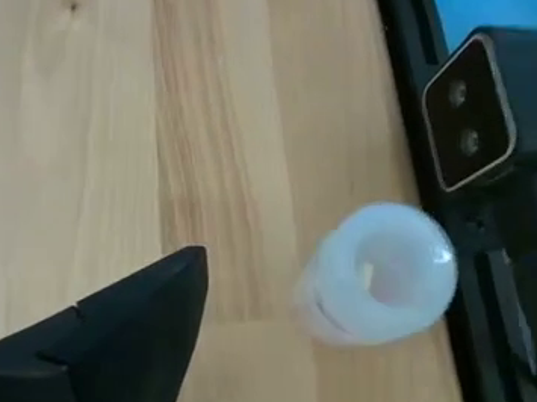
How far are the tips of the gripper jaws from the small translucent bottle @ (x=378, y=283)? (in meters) About 0.009 meters
